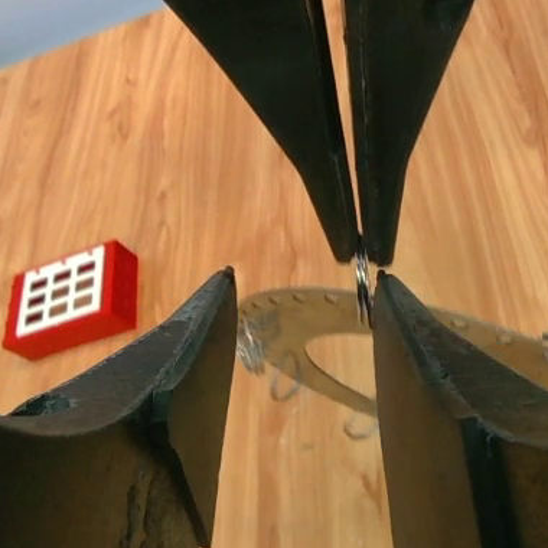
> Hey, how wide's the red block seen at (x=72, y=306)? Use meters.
A gripper closing on the red block seen at (x=72, y=306) needs an opening of about 0.067 m.
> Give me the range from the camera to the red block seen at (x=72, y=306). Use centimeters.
The red block seen at (x=72, y=306) has a depth from the camera of 45.1 cm.
